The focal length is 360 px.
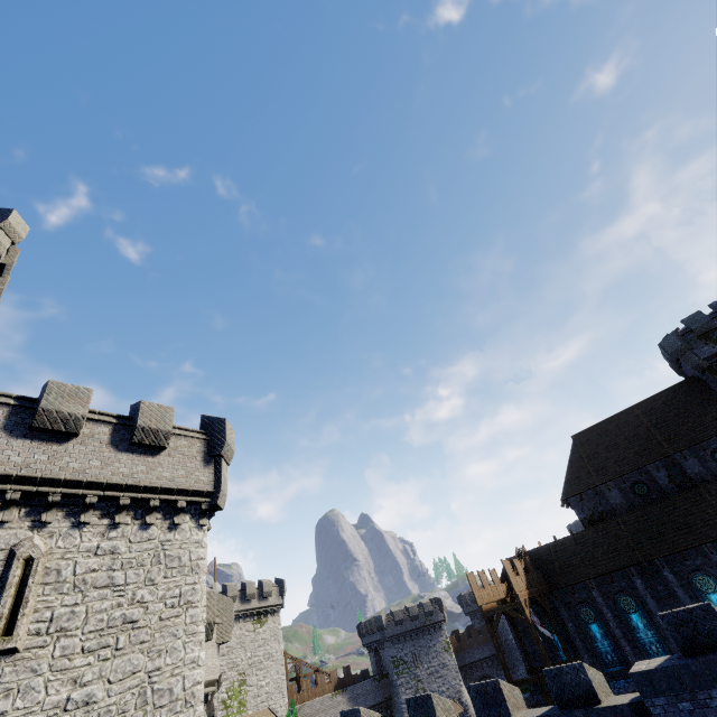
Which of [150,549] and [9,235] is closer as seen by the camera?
[150,549]

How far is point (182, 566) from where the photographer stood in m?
13.0

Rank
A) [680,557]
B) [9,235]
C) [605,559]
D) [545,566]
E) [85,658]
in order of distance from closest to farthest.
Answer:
[85,658] → [9,235] → [680,557] → [605,559] → [545,566]

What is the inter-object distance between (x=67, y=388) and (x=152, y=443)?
3.51 meters

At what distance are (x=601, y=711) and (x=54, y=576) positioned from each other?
53.5 ft

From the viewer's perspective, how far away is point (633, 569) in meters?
26.0

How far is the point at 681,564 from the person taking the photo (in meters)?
24.8

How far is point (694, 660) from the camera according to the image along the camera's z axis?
923cm

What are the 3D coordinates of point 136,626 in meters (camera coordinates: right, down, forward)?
(-6.93, 8.36, 11.16)

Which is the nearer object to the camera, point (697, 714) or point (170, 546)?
point (697, 714)

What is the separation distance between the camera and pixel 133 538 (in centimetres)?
1248

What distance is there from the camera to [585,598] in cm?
2766

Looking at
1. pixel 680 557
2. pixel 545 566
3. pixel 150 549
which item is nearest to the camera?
pixel 150 549

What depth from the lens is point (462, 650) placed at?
55.3m

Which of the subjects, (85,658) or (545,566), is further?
(545,566)

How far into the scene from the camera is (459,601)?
2616 inches

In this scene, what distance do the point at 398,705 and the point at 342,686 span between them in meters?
7.81

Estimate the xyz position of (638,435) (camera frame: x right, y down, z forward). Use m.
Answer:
(24.91, 6.84, 31.95)

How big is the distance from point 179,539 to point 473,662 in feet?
204

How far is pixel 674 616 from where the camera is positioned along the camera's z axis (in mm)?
10086

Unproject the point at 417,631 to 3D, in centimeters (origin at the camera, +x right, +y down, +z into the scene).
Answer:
(867, 4023, 5288)

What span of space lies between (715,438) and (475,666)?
4994 centimetres

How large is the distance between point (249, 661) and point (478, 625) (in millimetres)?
41605
